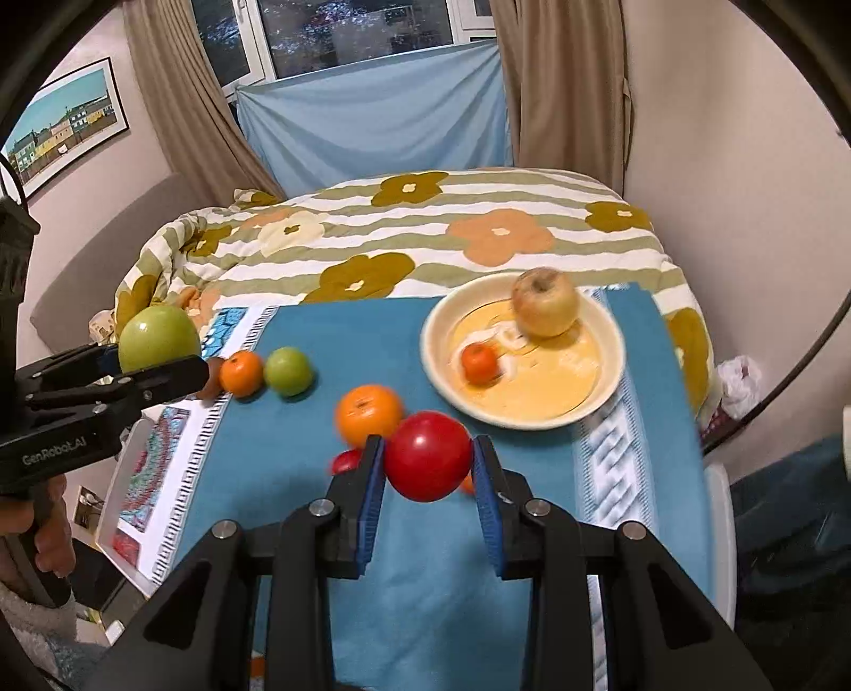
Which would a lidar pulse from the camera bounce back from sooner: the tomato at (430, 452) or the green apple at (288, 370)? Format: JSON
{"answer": "the tomato"}
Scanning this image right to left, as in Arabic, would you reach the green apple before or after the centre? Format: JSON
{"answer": "after"}
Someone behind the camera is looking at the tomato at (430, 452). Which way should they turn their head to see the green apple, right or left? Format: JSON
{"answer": "left"}
